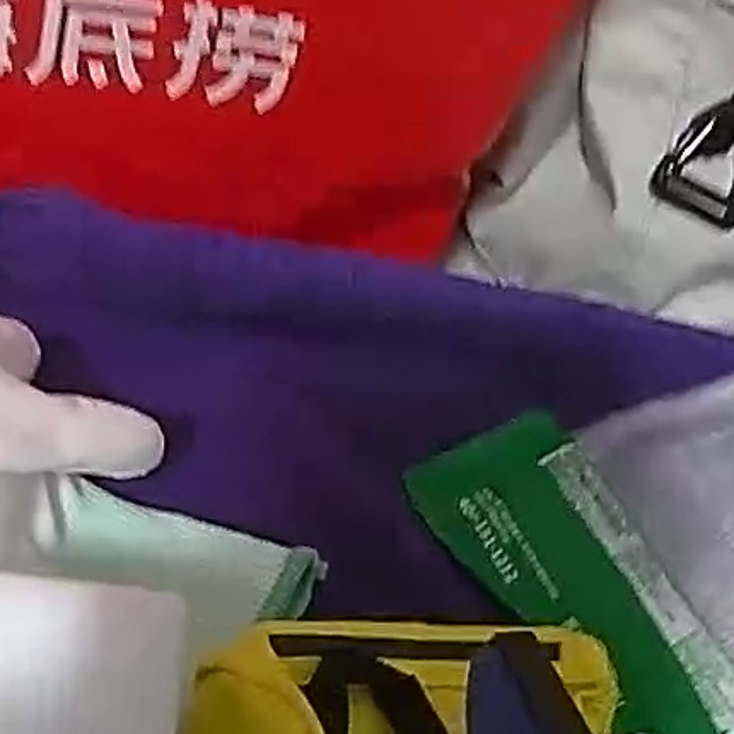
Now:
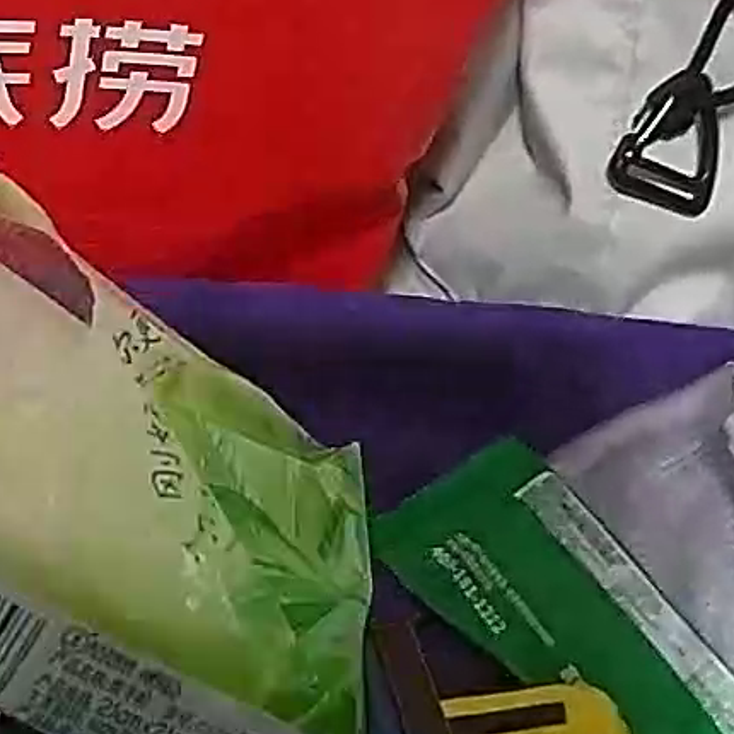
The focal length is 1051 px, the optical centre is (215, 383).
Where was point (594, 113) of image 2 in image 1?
[643, 129]
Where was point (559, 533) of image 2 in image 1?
[574, 500]
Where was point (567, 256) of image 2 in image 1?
[609, 256]
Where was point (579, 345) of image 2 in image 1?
[612, 338]
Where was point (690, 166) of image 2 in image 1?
[725, 186]
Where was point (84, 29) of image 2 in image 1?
[204, 13]
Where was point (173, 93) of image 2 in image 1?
[274, 76]
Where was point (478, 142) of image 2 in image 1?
[539, 145]
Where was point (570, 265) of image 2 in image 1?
[611, 264]
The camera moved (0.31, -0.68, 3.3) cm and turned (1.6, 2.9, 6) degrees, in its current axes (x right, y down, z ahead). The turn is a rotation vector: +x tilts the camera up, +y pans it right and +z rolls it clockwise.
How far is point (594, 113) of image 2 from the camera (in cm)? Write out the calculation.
Match in image 1: (643, 129)
Lens distortion: too large to triangulate
Estimated depth ≈ 26.0 cm
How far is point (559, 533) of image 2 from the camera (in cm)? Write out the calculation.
Match in image 1: (574, 500)
Lens distortion: too large to triangulate
Estimated depth ≈ 25.5 cm
